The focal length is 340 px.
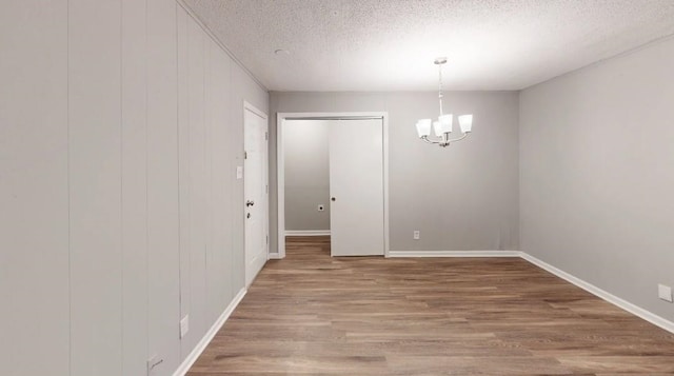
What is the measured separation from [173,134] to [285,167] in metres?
4.84

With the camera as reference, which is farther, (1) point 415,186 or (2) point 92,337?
(1) point 415,186

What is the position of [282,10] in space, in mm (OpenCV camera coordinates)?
(-375, -1230, 2342)

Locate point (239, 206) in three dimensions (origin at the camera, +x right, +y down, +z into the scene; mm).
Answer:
(-1014, 197, 3529)

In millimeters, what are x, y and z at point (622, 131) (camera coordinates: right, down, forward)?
(2758, -549, 3270)

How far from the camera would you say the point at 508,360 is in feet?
7.75

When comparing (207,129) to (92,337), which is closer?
(92,337)

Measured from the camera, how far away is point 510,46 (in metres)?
3.12

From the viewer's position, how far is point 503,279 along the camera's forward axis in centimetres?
409

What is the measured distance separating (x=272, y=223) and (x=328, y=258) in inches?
39.3

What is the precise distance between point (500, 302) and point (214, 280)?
108 inches

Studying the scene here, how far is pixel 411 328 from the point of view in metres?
2.85

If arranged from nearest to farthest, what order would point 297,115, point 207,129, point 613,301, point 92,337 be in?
1. point 92,337
2. point 207,129
3. point 613,301
4. point 297,115

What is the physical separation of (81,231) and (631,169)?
420cm

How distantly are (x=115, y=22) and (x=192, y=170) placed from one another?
105 centimetres

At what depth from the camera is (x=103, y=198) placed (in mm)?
1452

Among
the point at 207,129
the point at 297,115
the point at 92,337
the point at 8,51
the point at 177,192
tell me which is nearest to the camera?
the point at 8,51

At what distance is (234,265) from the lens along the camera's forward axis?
3354 millimetres

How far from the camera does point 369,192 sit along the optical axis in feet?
16.9

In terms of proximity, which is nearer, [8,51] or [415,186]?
[8,51]

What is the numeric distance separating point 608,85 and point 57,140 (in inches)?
175

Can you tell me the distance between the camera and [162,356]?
1963 mm

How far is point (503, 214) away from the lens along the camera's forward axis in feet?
16.8
